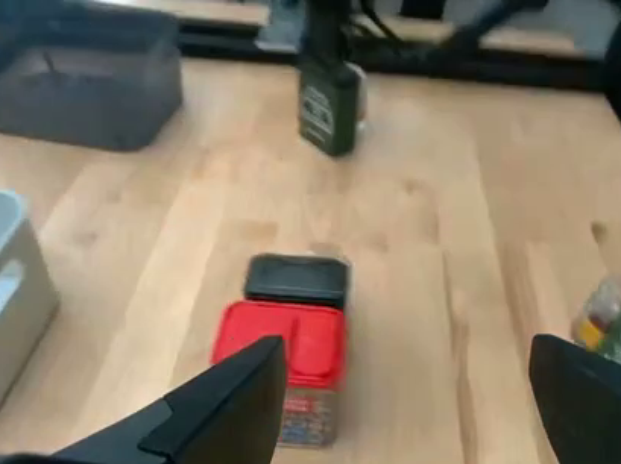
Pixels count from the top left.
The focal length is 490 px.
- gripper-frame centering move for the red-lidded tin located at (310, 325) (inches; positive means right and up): [-1.4, -2.2]
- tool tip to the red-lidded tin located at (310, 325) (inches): 5.9
